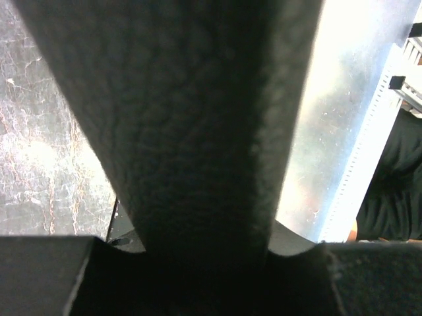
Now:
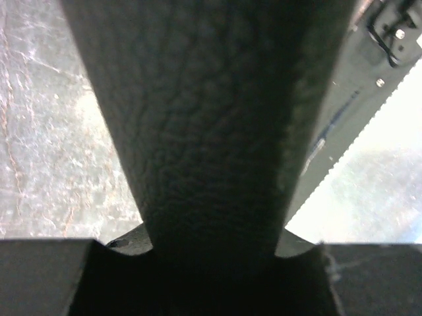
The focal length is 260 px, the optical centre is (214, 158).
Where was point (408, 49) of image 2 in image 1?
out of view
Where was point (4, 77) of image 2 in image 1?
out of view
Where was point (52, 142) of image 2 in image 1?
out of view
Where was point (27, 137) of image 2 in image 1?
out of view
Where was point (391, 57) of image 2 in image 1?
out of view
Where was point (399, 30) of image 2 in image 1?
out of view
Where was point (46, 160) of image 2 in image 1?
out of view
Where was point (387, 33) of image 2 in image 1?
out of view
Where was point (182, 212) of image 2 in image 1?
on the gripper
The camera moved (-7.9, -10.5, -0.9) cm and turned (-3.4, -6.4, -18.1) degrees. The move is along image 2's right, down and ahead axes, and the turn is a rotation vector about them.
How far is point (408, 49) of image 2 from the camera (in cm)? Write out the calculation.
In image 1: out of view, so can't triangulate
Estimated depth ≈ 30.3 cm
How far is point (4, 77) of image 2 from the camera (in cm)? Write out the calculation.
In image 1: out of view, so can't triangulate
Estimated depth ≈ 20.9 cm
